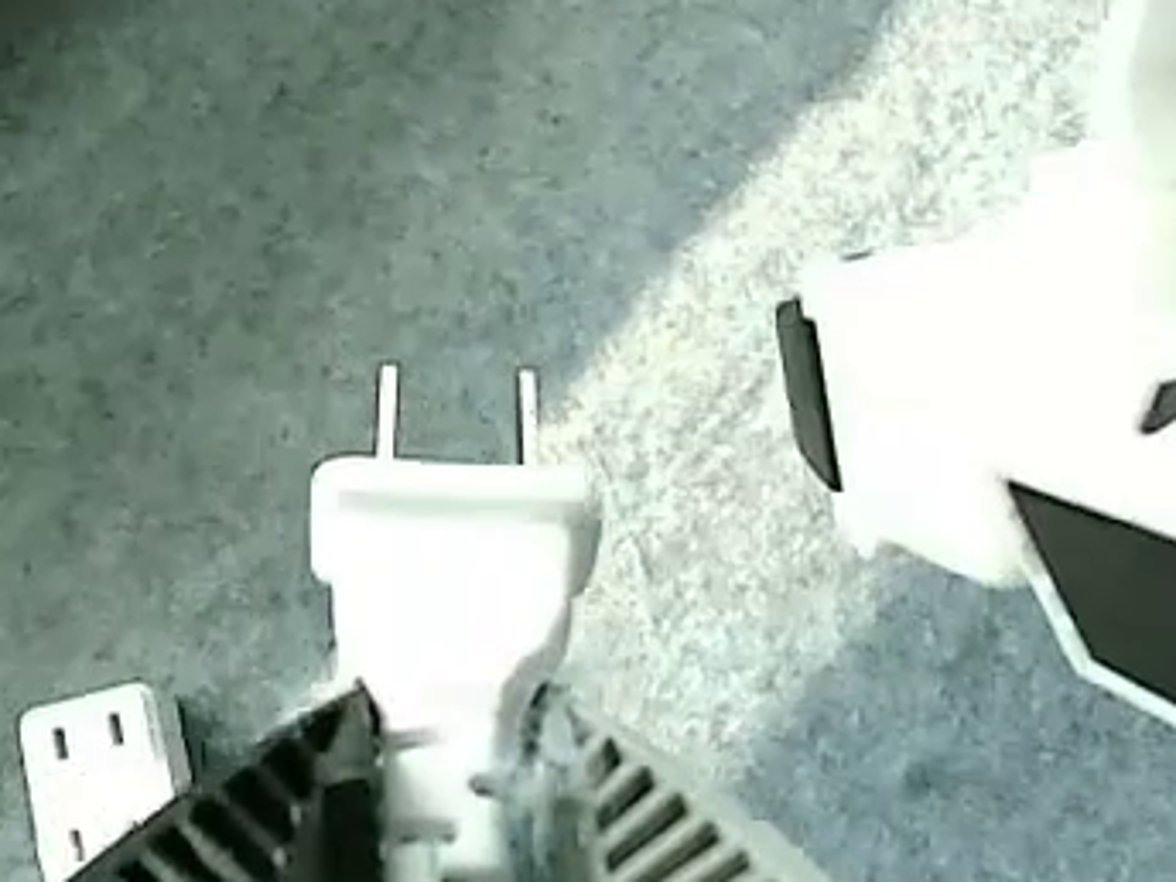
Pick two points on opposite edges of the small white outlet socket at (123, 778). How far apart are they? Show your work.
True size ≈ 3.3 cm
Endpoints: (28, 797), (189, 765)
Apparent size = sqrt((189 - 28)^2 + (797 - 765)^2) = 164 px
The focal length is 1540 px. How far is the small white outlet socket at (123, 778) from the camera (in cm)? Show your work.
Distance from the camera = focal length * true size / apparent size = 1540 * 3.3 / 164 = 31.0 cm
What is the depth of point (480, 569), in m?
0.134
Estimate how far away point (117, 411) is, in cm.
36.7
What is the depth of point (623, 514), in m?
0.344
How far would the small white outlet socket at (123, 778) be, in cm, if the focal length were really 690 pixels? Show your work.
Distance from the camera = focal length * true size / apparent size = 690 * 3.3 / 164 = 13.9 cm
